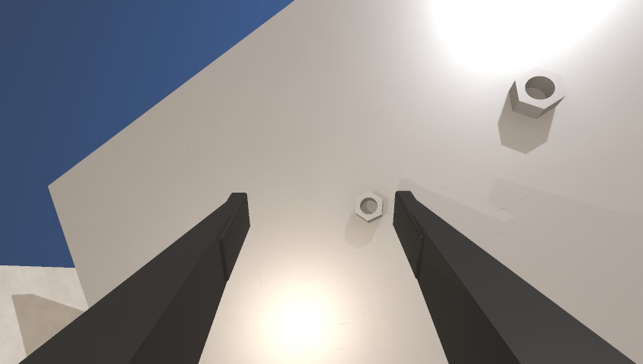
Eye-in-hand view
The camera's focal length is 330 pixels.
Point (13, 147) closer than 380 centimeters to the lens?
Yep.
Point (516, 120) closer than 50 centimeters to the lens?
Yep.
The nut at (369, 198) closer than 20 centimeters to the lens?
Nope.
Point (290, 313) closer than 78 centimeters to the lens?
Yep.
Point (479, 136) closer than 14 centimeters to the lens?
Nope.
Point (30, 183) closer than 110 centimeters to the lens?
Nope.
